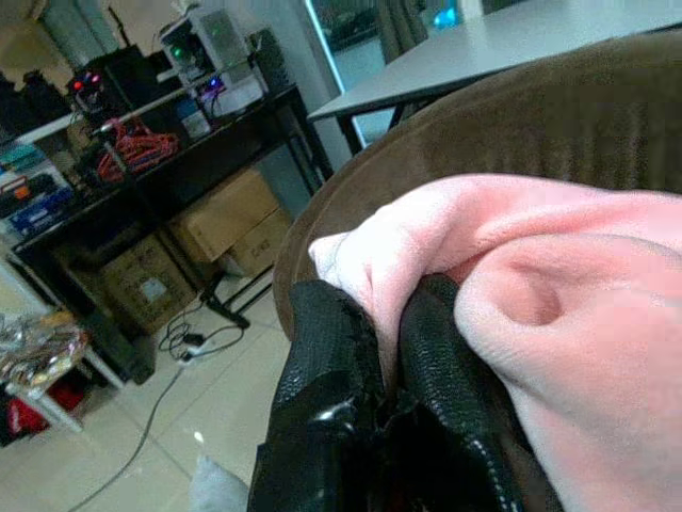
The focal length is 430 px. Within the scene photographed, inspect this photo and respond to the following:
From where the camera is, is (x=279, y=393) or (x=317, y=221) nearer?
(x=279, y=393)

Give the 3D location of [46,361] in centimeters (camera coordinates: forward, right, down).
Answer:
(147.9, -102.2, 37.3)

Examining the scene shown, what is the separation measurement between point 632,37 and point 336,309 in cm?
66.3

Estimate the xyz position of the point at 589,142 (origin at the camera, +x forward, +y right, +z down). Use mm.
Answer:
(532, 306, -137)

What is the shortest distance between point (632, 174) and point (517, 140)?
0.493 ft

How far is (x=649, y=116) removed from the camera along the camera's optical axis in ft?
1.58

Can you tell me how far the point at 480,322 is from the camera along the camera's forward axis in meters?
0.07

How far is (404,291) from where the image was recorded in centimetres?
7.6

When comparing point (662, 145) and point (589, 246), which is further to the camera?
point (662, 145)

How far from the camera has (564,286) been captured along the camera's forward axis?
0.07 m

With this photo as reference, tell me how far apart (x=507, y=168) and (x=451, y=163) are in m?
0.09

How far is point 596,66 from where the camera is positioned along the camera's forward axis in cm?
54.2

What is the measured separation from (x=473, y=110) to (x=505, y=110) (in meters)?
0.05

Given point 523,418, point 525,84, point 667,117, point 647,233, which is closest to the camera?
point 523,418

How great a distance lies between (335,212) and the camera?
0.71 metres

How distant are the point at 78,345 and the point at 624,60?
1.74 m

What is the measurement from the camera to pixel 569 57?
0.58 meters

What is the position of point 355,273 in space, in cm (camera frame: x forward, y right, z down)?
(7.7, 0.2, 0.4)

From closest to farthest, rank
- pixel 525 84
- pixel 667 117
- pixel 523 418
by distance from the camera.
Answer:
pixel 523 418
pixel 667 117
pixel 525 84

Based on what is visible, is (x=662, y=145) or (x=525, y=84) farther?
(x=525, y=84)

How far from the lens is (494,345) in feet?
0.20

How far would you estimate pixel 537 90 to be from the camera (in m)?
0.59
